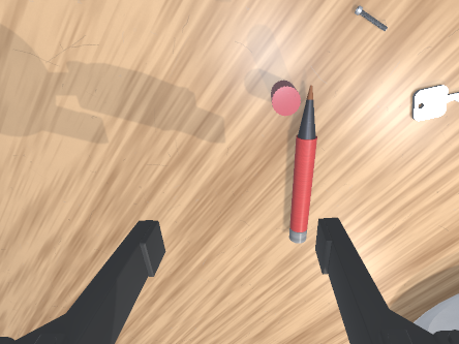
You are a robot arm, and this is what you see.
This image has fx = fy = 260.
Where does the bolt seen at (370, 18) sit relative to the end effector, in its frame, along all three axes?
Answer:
7.8 cm right, 9.4 cm up and 9.3 cm forward in the hand's frame.
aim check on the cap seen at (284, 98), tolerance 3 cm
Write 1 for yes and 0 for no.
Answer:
0
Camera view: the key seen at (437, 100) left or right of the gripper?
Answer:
Right!
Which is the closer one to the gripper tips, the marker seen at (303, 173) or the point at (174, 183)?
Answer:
Nearer: the marker seen at (303, 173)
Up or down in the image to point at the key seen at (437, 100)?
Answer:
Up, in the camera frame.
